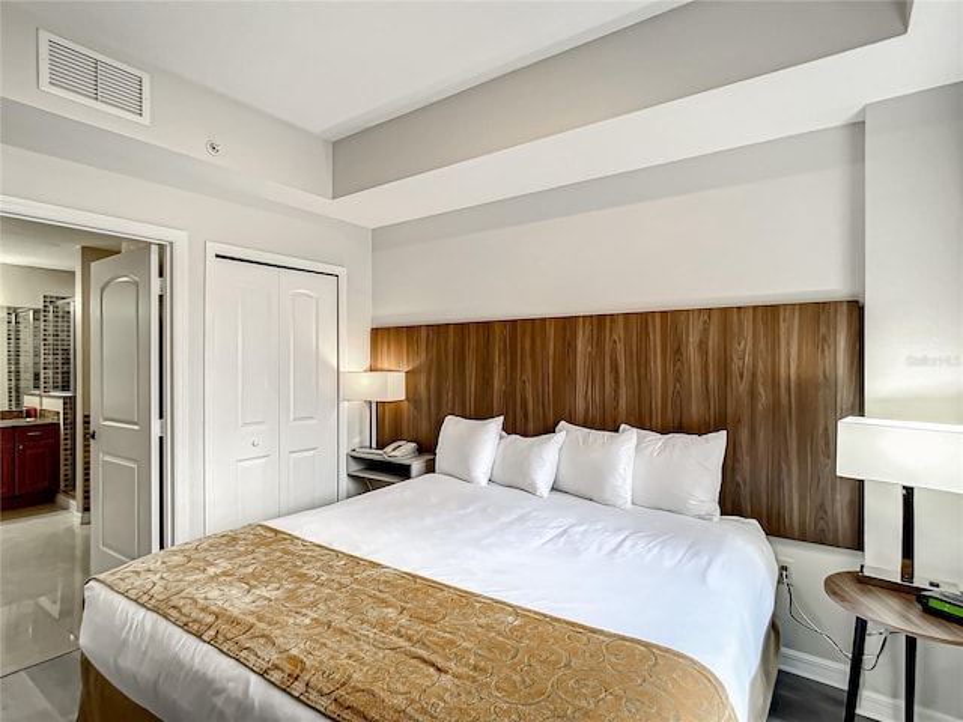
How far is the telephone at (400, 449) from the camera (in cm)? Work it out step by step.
Edges: (382, 449), (418, 449)
Physical span parallel to the image plane ≈ 25.9 cm
Span in pixels = 418 - 382 = 36 px
Focal length ≈ 510 px
Depth = focal length · physical span / span in pixels = 510 · 25.9 / 36 = 366.9 cm
